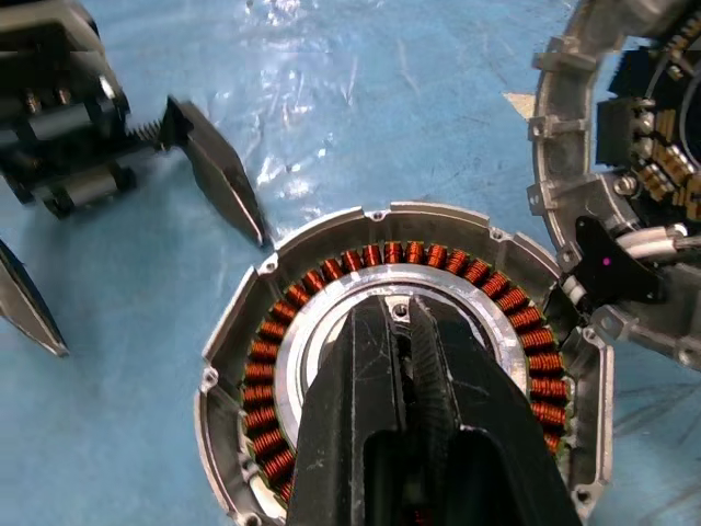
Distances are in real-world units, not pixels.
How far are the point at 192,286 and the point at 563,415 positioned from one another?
0.425ft

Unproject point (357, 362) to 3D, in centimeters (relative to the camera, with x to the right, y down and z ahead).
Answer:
(0.2, 1.6, 7.1)

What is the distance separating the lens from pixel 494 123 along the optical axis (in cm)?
19.3

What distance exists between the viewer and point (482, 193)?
171 millimetres

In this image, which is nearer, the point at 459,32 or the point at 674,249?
the point at 674,249

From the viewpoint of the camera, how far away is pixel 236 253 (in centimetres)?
17.1

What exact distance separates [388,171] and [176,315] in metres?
0.10

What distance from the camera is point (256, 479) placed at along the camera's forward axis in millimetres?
106

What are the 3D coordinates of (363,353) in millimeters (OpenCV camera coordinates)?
(3, 15, 74)

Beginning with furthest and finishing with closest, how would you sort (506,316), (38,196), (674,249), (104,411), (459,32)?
(459,32) > (38,196) > (104,411) > (506,316) > (674,249)

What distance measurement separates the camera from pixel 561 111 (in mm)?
104

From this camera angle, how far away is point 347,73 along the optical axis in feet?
0.77

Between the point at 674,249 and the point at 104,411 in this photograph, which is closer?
the point at 674,249

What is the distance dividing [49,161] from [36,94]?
26 mm

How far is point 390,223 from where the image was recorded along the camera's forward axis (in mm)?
129

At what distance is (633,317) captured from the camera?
3.58 inches

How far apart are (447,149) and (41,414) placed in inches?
7.19

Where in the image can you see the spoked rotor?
(317, 340)
